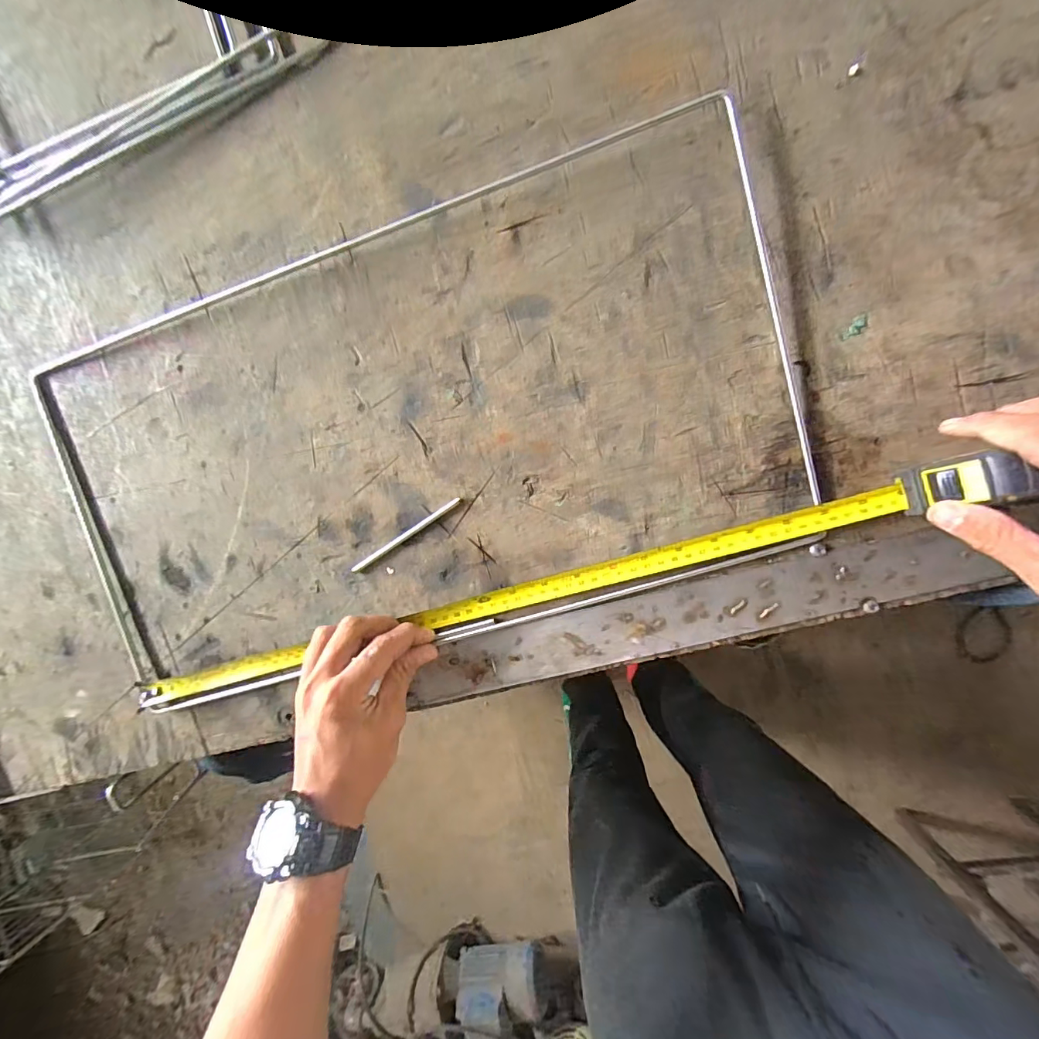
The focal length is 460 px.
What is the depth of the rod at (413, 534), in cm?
36.1
